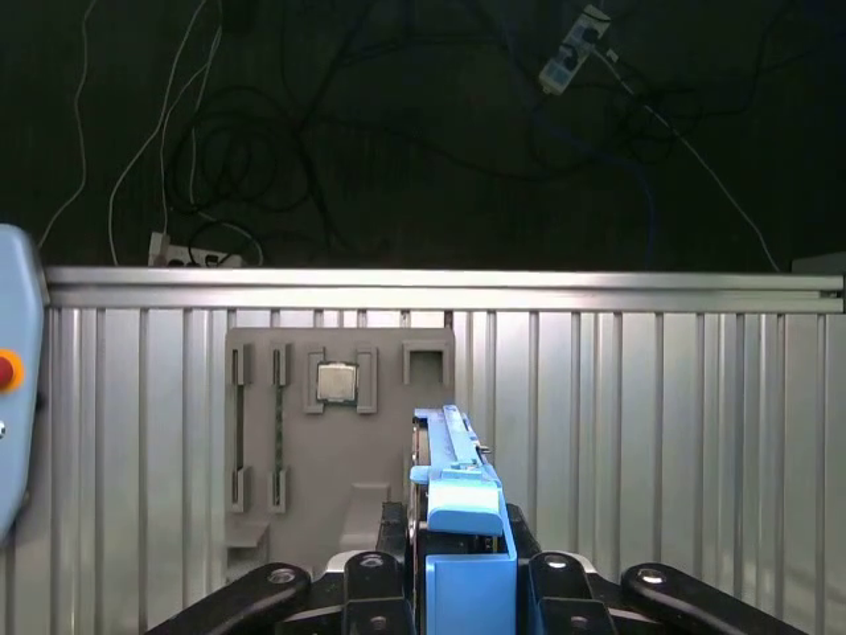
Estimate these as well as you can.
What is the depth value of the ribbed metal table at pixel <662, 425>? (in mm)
488

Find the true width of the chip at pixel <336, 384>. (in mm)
34

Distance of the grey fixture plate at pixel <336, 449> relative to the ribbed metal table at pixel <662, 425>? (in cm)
30.4

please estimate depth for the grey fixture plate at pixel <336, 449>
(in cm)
47.0

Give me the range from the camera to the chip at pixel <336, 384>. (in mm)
459

